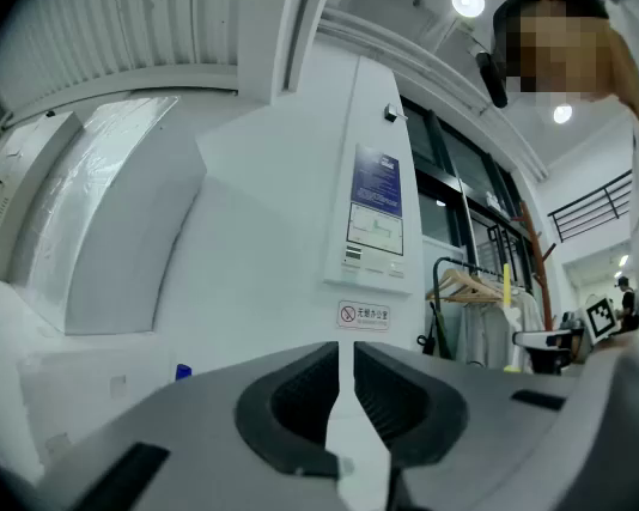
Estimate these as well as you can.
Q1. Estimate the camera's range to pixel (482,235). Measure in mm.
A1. I'd say 1688 mm.

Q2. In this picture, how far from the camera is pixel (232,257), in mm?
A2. I'd estimate 678 mm.

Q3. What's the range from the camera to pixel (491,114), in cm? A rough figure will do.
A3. Looks like 204 cm.

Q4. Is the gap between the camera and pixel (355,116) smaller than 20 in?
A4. no

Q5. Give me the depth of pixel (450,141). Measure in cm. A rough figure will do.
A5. Close to 240 cm.

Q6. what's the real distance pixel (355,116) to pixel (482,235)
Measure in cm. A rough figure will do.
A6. That's roughly 202 cm.

